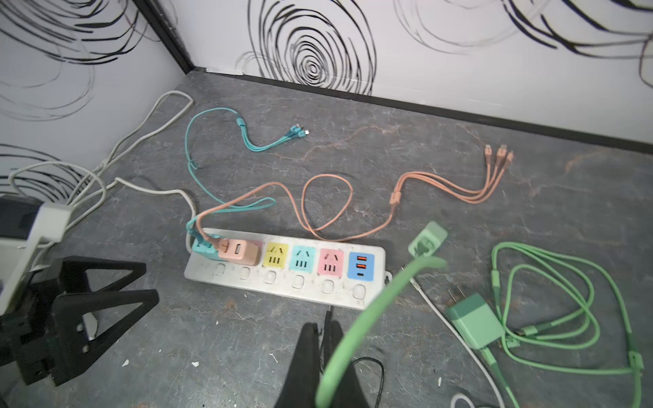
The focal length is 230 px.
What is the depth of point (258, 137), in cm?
49.4
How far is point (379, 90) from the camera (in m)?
0.499
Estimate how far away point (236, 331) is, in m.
0.333
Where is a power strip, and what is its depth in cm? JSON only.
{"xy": [327, 272], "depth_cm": 31.5}
